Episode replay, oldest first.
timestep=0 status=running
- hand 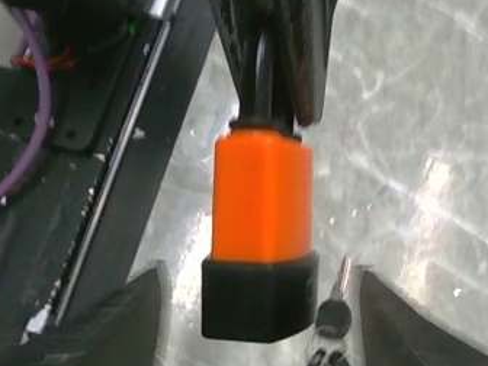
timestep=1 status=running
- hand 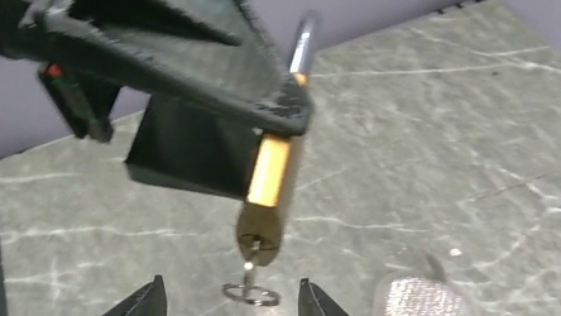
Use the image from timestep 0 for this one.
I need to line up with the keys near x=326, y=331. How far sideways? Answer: 3.4 centimetres to the right
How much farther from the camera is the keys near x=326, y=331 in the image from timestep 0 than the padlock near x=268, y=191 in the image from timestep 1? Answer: 19.4 centimetres
